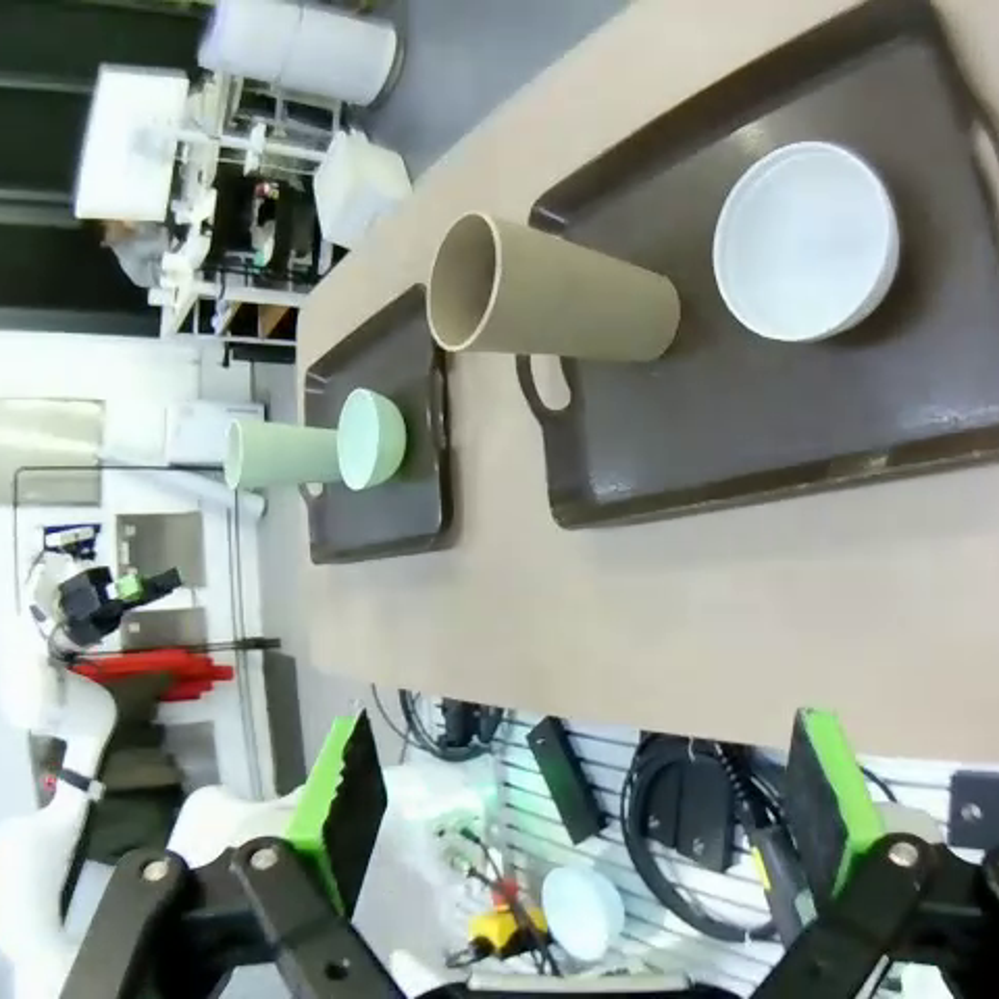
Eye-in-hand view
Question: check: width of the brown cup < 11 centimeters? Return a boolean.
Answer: true

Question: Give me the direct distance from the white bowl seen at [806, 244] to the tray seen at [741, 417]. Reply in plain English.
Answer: I get 12.0 centimeters.

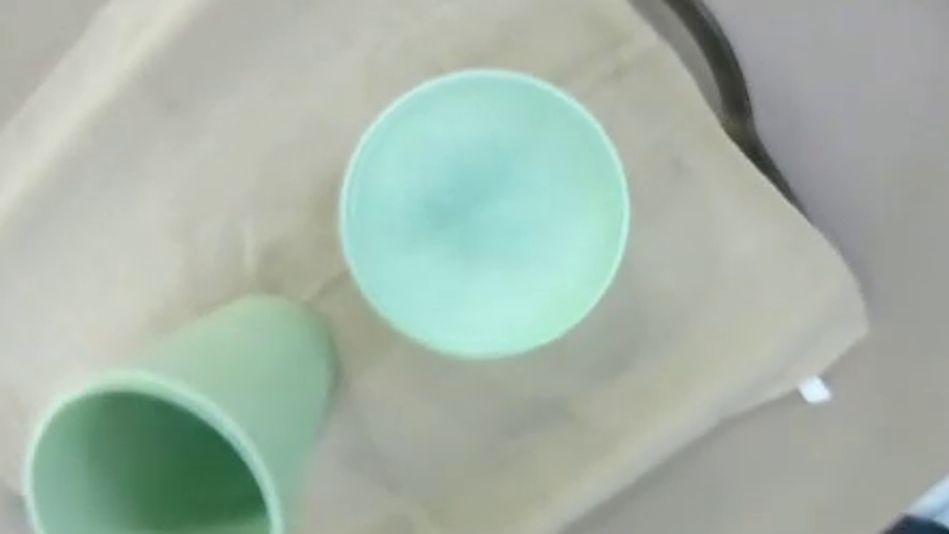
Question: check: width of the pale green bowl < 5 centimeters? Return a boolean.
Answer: false

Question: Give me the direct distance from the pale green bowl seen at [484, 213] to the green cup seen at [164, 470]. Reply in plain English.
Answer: I get 16.7 centimeters.

